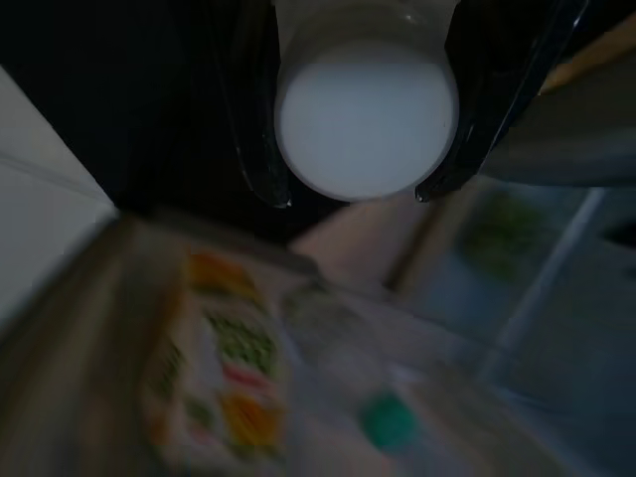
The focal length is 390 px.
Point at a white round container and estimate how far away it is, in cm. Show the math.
Position in the image: (368, 109)
Edges: (275, 109), (456, 92)
Size in pixels = √((456 − 275)² + (109 − 92)²) = 182 px
Actual size ≈ 3.4 cm
Depth = focal length × actual size ÷ size in pixels = 390 × 3.4 ÷ 182 = 7.3 cm
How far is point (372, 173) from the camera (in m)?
0.082
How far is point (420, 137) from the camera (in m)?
0.076
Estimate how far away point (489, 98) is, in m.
0.071
